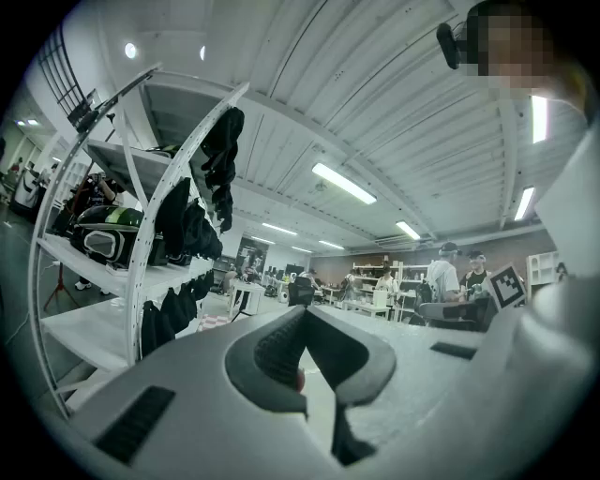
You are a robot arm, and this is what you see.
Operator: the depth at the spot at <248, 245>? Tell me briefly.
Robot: Depth: 4.87m.
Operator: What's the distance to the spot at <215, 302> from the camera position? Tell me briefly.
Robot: The spot at <215, 302> sits about 3.02m away.
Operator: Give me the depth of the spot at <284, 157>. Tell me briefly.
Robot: The depth is 2.11m.
